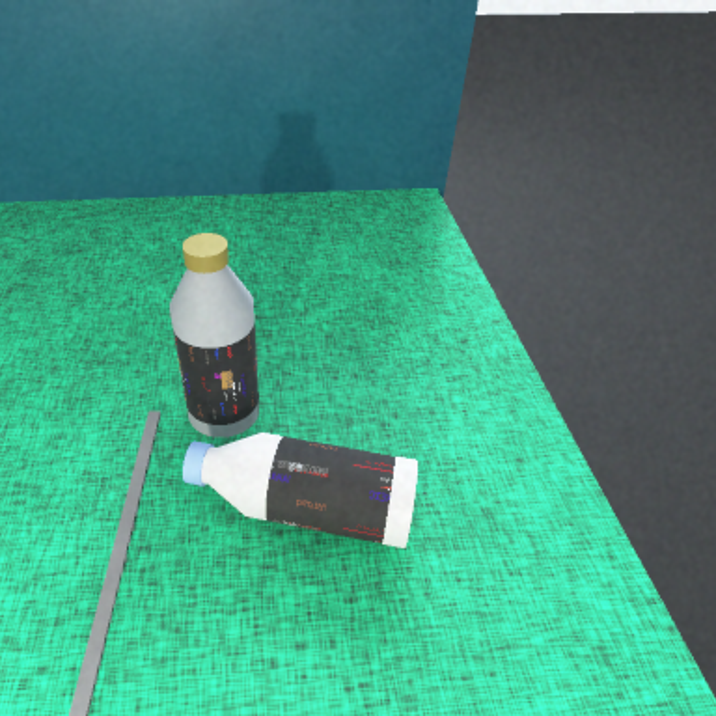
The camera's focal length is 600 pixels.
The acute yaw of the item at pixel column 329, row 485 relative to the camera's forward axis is 85°.
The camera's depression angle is 42°.
